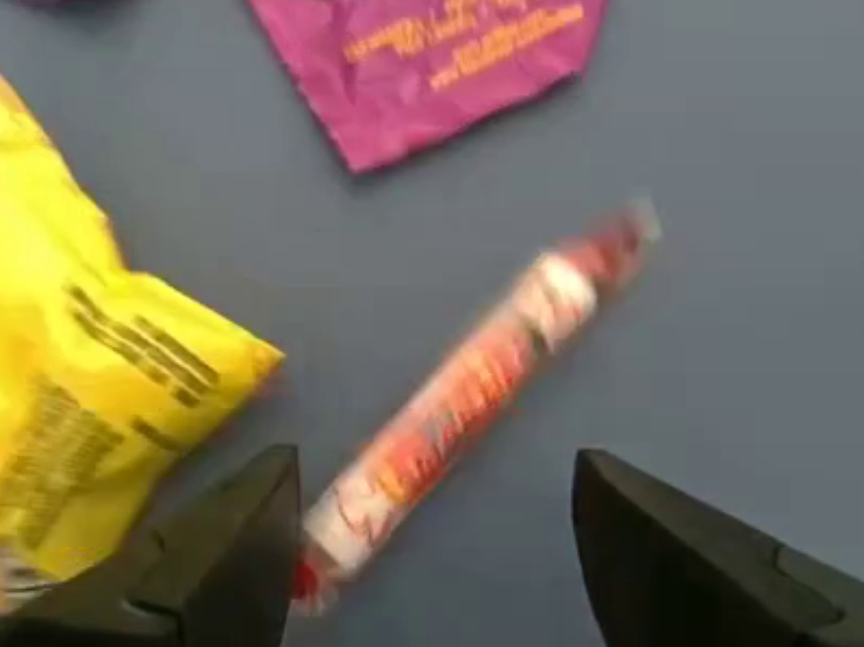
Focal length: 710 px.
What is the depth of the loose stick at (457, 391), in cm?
11.8
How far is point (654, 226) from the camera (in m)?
0.134
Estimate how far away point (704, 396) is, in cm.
12.8
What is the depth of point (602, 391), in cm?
12.7
